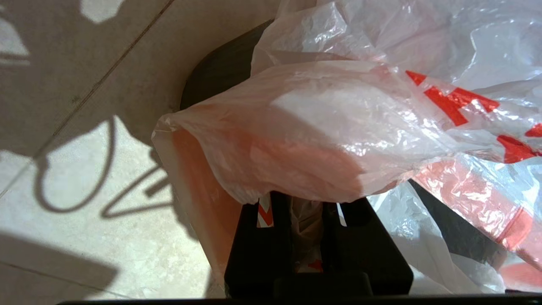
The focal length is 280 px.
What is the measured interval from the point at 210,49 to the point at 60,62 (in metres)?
0.17

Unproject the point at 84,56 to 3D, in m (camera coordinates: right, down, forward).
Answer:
(-0.201, -0.110, 0.299)

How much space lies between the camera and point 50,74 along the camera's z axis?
288 mm

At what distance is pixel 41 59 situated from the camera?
282 mm

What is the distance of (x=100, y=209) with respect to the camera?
34.6 cm

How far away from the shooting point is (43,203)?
313 millimetres

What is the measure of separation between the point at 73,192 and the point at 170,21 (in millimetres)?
235

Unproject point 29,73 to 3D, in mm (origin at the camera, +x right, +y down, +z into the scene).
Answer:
(-244, -85, 280)

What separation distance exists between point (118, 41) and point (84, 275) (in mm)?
296

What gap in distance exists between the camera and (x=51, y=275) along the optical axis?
33.6 centimetres

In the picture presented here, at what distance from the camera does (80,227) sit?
339mm

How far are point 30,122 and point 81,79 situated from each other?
0.07 metres

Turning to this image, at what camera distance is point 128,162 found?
13.70 inches

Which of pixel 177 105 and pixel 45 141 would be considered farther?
pixel 177 105

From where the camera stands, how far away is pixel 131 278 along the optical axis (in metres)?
0.39

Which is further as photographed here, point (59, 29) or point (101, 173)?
point (101, 173)
